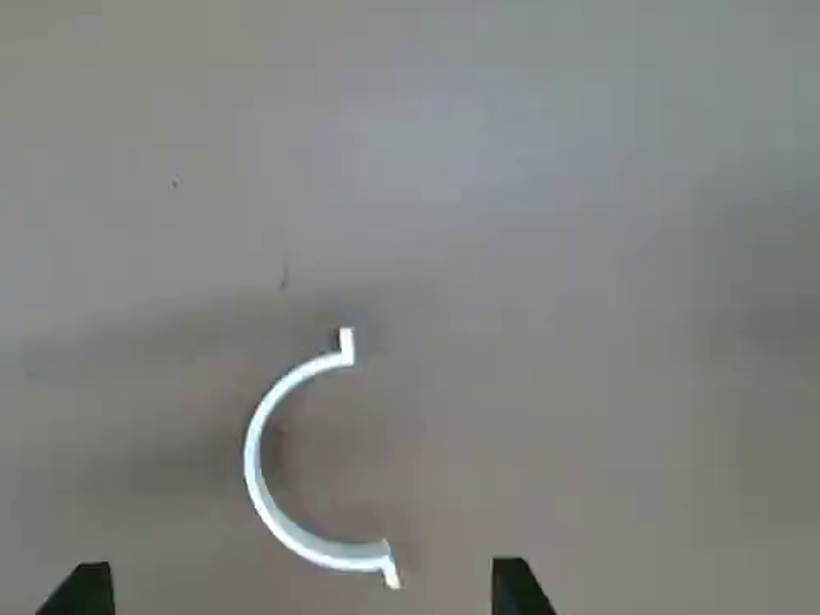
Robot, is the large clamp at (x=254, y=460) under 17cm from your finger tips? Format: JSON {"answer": false}
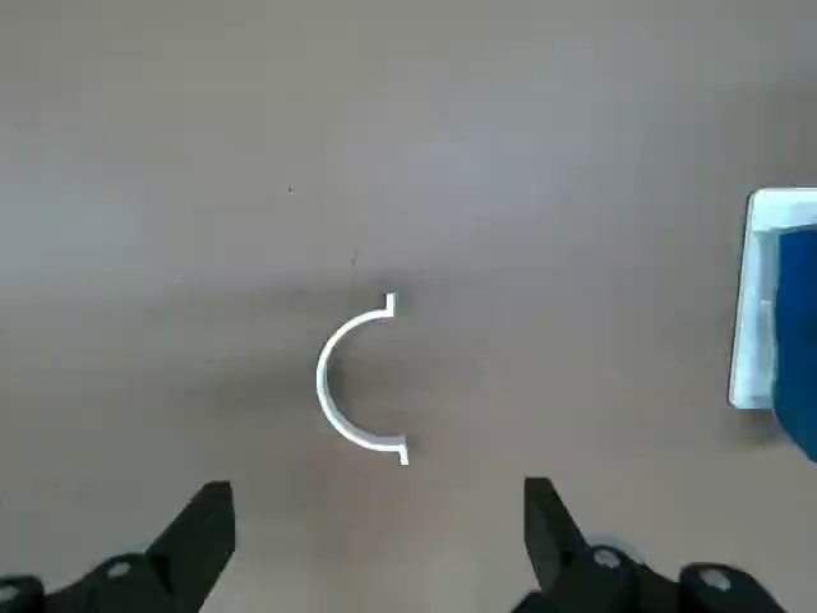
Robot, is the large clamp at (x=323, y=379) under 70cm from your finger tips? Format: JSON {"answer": true}
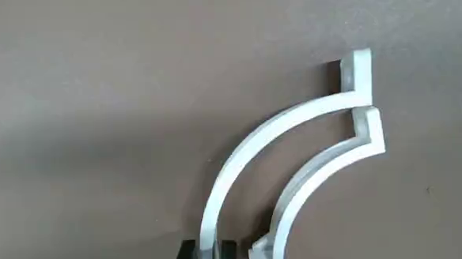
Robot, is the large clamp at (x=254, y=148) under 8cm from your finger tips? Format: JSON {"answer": true}
